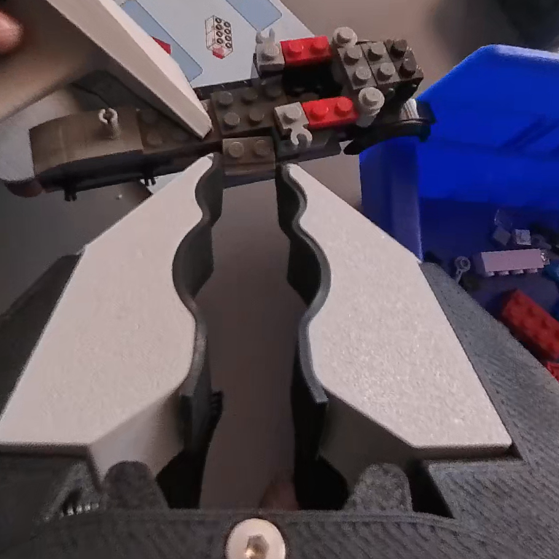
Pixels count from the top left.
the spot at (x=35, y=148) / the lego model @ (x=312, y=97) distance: 0.087m
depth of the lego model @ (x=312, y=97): 0.154m
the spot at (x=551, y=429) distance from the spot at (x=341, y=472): 0.030m
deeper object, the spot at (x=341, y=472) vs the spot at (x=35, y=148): The spot at (x=35, y=148)
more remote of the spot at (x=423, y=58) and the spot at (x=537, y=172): The spot at (x=423, y=58)
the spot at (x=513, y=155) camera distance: 0.212m
